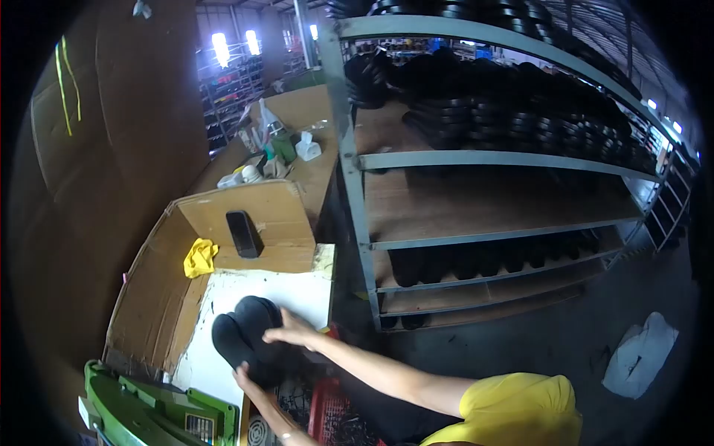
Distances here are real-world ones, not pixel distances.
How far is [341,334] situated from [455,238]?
40.94 inches

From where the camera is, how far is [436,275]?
2.376 ft

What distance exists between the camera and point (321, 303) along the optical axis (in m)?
0.57

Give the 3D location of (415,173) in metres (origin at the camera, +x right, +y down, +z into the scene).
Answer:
(0.198, -0.190, 0.754)

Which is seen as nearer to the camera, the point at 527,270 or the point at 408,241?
the point at 408,241

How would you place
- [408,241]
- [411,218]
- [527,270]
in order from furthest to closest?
[527,270]
[411,218]
[408,241]

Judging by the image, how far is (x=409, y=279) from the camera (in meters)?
0.73

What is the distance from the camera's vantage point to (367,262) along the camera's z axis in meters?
0.61

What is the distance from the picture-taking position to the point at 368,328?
1.30 m

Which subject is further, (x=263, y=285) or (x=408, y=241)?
(x=263, y=285)

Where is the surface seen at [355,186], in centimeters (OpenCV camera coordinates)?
(-0.4, -8.0, 42.0)

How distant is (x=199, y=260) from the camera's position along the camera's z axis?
685 mm

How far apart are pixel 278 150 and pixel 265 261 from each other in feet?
2.20

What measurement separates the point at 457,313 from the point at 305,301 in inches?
31.99

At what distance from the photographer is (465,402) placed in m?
0.21

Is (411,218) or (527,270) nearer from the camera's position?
(411,218)

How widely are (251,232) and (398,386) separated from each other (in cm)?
57.8

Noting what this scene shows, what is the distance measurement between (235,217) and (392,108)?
0.57 m

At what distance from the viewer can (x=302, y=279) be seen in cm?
63.4

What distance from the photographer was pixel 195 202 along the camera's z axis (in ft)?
2.04

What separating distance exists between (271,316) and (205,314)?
1.115ft

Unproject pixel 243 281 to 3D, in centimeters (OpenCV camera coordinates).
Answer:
(-36.8, 16.9, 65.3)

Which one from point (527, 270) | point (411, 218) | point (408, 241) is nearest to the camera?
point (408, 241)
